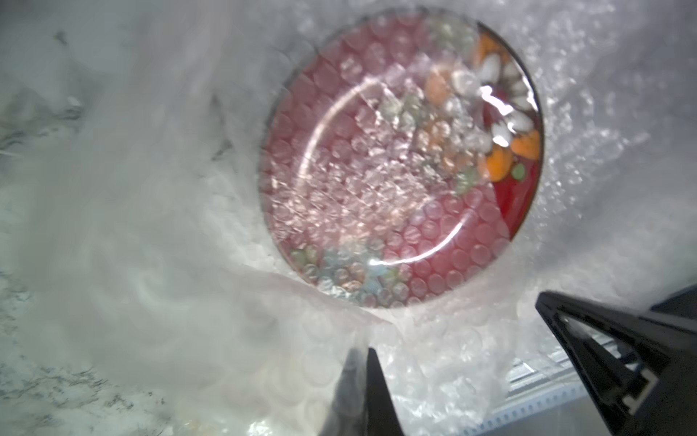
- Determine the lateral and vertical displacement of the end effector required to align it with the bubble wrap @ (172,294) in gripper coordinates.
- 13.1 cm left, then 3.3 cm down
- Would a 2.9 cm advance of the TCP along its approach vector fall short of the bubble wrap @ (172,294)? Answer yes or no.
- Yes
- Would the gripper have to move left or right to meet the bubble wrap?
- Left
